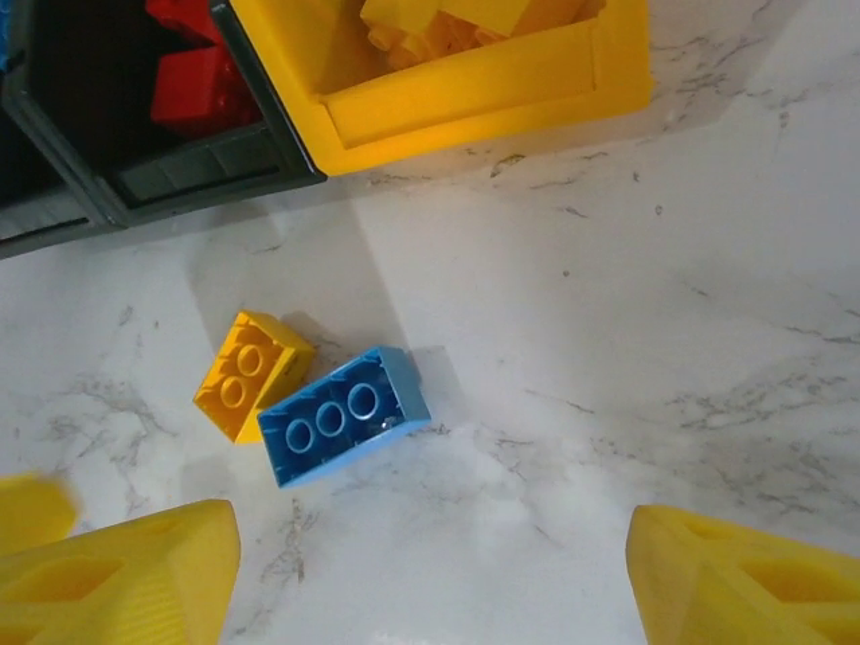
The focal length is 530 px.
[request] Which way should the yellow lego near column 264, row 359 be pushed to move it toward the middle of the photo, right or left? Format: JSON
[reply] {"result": "right"}
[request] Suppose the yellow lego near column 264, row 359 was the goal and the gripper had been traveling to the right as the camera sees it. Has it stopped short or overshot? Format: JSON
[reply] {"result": "overshot"}
